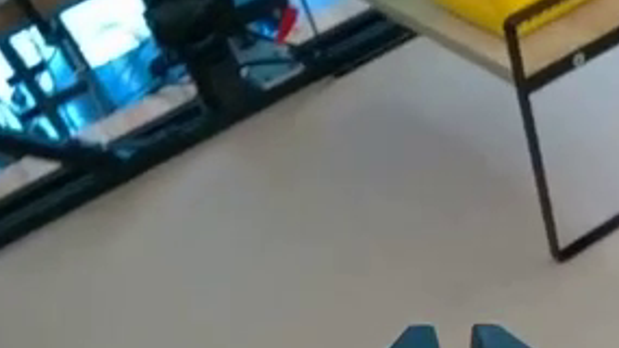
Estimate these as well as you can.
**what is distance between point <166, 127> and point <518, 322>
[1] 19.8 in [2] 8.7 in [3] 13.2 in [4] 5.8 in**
[1] 19.8 in

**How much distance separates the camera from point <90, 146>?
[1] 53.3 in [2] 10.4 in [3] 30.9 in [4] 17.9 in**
[3] 30.9 in

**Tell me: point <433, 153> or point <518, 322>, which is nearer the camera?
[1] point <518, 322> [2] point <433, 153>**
[1] point <518, 322>

